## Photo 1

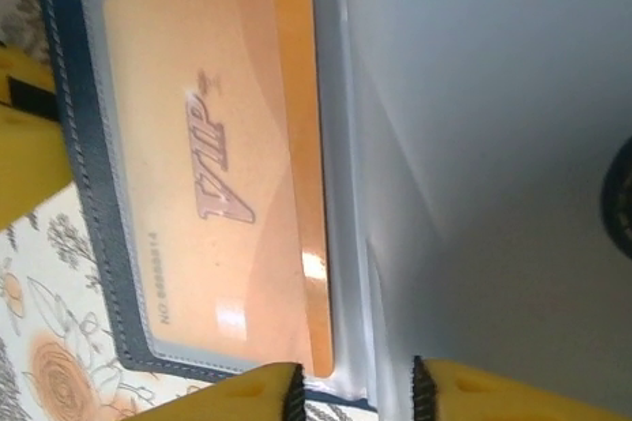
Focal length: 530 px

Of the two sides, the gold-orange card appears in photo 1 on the left.
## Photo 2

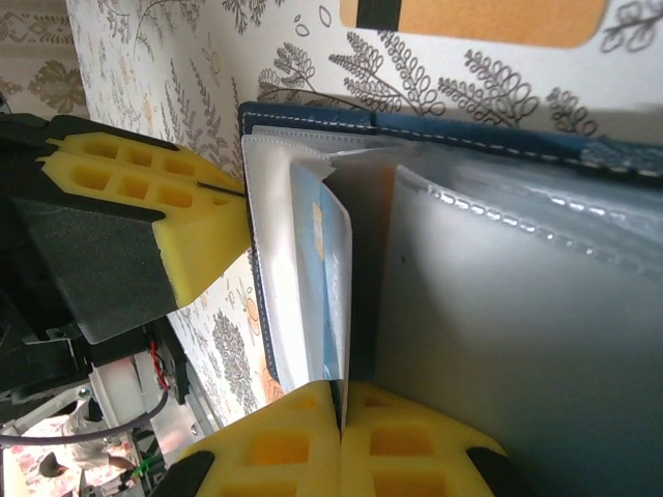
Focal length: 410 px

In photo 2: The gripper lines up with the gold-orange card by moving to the right.
